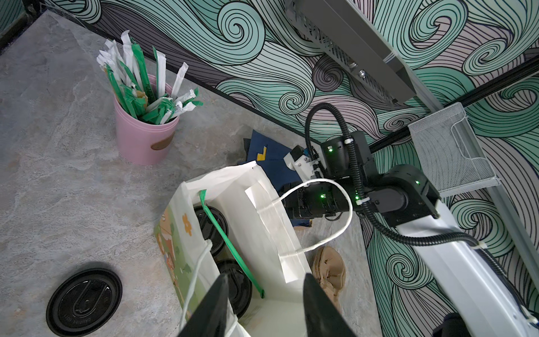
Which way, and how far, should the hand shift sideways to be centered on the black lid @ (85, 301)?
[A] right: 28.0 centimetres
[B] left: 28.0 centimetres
[B] left: 28.0 centimetres
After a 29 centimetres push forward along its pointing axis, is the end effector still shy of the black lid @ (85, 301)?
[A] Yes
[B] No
[B] No
